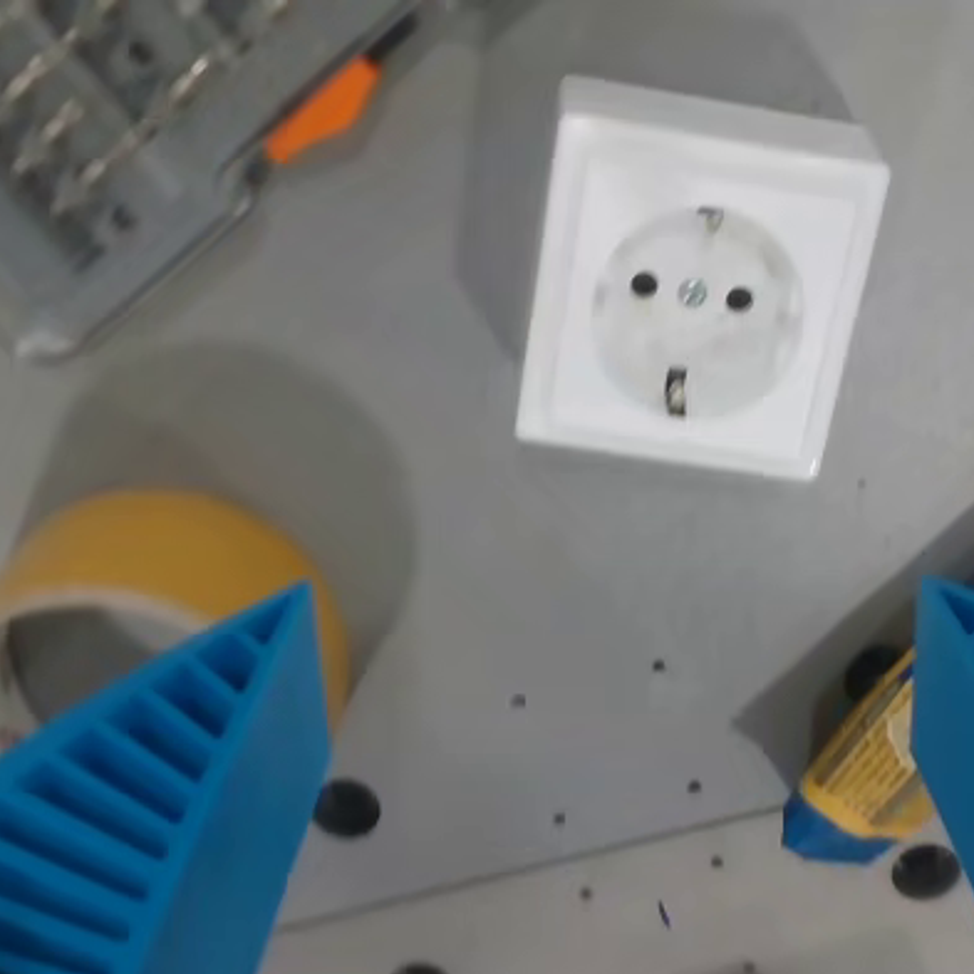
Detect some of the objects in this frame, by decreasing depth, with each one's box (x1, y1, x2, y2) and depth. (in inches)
- white power socket: [518, 77, 890, 481]; 11.5 in
- orange and black tool: [263, 15, 419, 166]; 11.5 in

